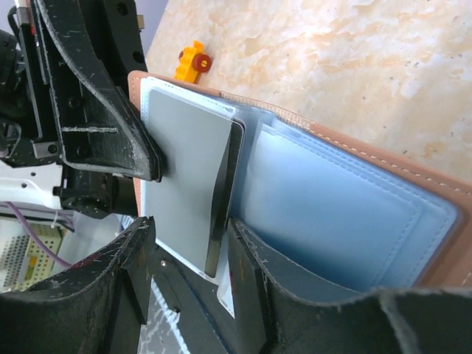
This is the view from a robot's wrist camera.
(1) Measured only along the gripper's pointing direction, how far away from the fingertips is the small yellow toy car? (Unit: cm)
Solution: 36.5 centimetres or so.
(2) Lateral shift needed to align the end effector with the small yellow toy car? (Unit: cm)
Solution: From here, 0.3 centimetres right.
